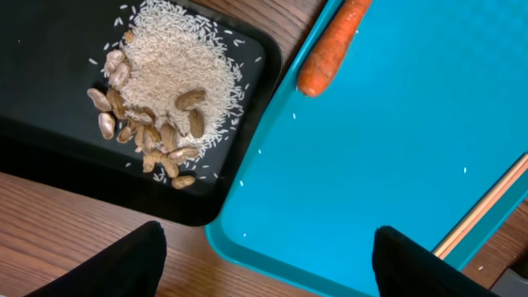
To place a caption next to the orange carrot inside the gap between the orange carrot and the gripper, should it sit to the left or right of the orange carrot? left
Is the black tray seen at (45,2) farther from the left or right edge of the photo? right
